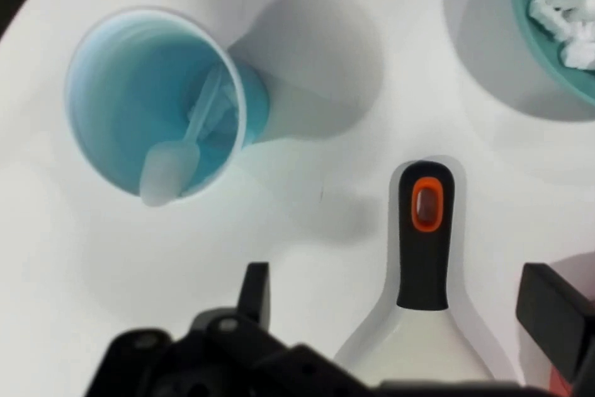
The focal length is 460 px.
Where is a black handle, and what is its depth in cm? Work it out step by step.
Position in the image: (426, 222)
Edge pixels: (419, 309), (428, 161)
Size in the image = sqrt((428 - 419)^2 + (309 - 161)^2) = 148 px
True size ≈ 10.8 cm
Distance = focal length * true size / size in the image = 460 * 10.8 / 148 = 33.6 cm
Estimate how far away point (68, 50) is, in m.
0.355
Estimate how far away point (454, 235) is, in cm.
34.7
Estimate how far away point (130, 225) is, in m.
0.394
